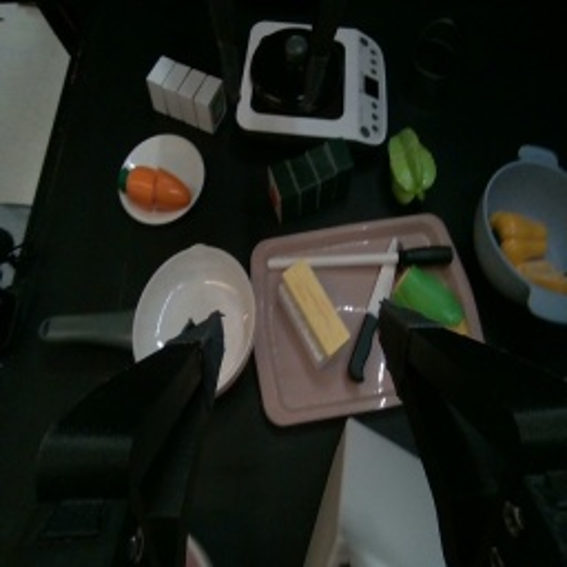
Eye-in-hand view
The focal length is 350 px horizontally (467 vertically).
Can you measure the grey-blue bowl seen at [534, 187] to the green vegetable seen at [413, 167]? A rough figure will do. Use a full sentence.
The segment joining the grey-blue bowl seen at [534, 187] and the green vegetable seen at [413, 167] has a length of 13 cm.
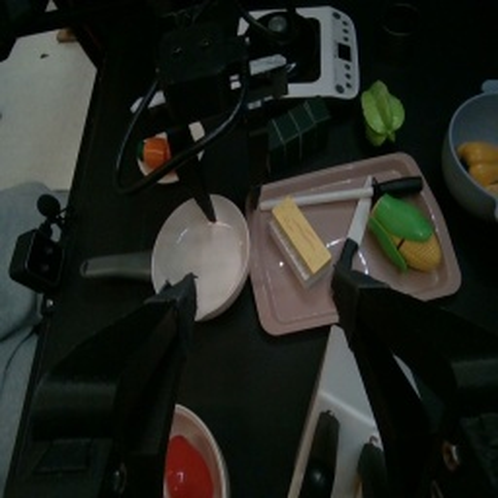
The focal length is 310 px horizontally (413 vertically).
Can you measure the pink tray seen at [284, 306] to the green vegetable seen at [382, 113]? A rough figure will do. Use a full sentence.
The segment joining the pink tray seen at [284, 306] and the green vegetable seen at [382, 113] has a length of 23 cm.
